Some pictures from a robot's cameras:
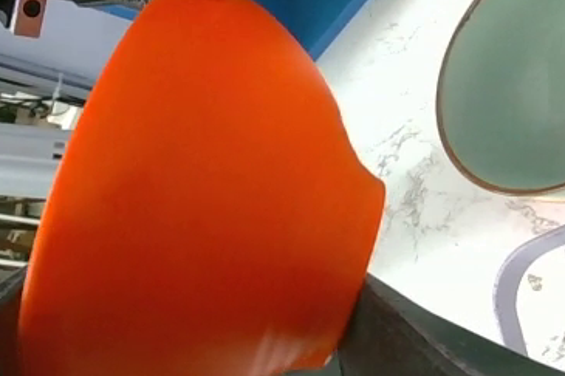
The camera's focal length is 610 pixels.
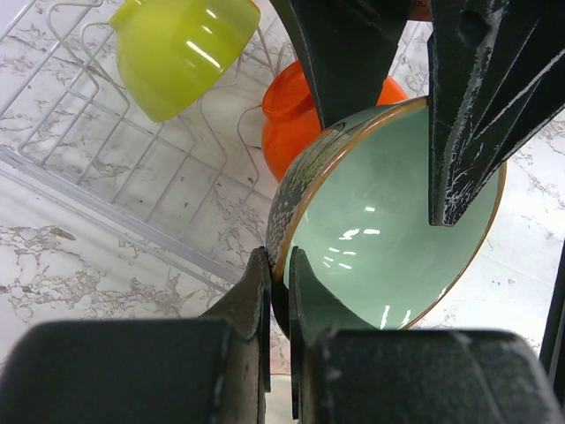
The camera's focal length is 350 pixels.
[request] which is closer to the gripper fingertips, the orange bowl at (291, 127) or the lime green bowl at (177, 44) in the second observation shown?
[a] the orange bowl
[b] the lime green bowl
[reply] a
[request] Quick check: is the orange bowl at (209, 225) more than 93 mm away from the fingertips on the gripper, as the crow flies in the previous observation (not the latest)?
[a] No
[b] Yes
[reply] a
